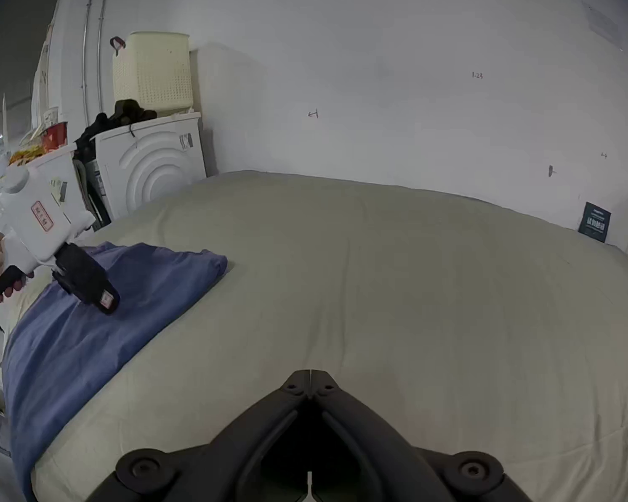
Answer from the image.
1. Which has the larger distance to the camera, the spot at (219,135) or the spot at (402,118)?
the spot at (219,135)
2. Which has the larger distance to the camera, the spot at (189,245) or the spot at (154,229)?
the spot at (154,229)
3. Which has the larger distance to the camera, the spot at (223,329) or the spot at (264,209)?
the spot at (264,209)
